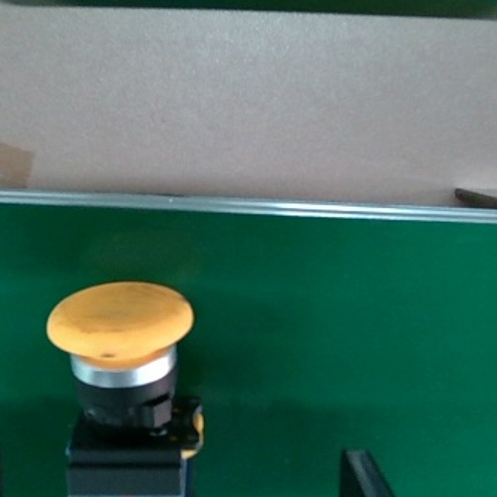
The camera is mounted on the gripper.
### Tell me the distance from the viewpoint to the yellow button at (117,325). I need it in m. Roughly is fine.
~0.15 metres

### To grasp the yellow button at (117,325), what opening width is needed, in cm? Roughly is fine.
~4 centimetres

